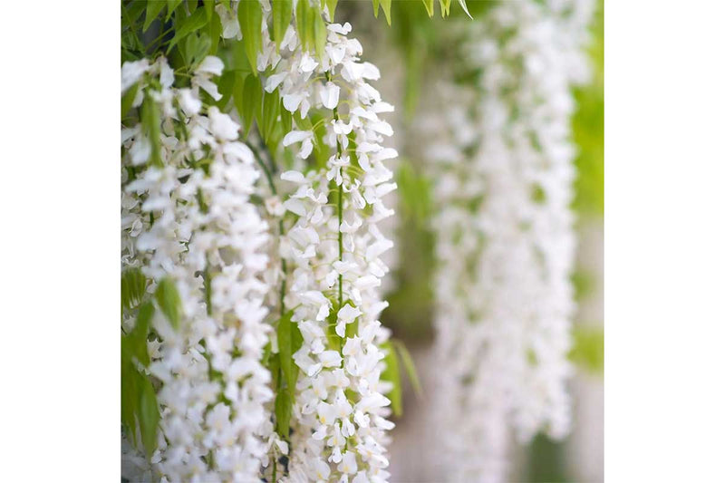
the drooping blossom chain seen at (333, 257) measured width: 8.8 centimeters
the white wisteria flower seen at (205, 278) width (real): 10.5 centimeters
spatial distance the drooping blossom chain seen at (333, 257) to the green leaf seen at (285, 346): 9.1 centimeters
